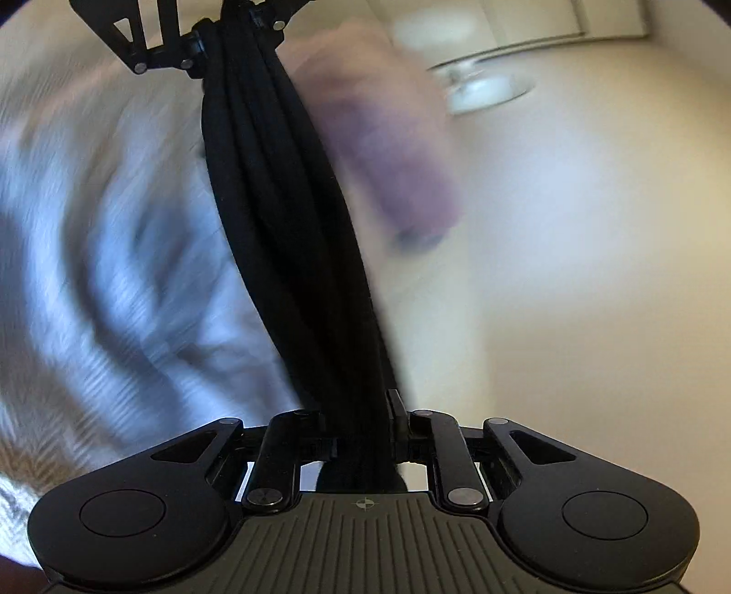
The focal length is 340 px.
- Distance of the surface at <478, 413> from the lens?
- 46.8 cm.
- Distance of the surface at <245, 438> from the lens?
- 8.8 cm.
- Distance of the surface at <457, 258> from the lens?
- 61.7 cm.
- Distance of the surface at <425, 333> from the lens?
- 48.5 cm.
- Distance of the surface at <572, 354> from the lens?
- 56.5 cm.
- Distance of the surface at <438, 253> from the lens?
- 58.9 cm.
